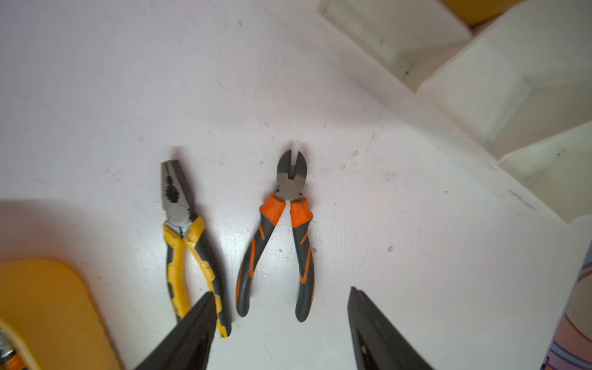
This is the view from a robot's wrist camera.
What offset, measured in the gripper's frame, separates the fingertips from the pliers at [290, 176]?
The pliers at [290, 176] is 0.1 cm right, 1.5 cm up and 9.9 cm forward.
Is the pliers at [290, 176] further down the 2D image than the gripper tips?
No.
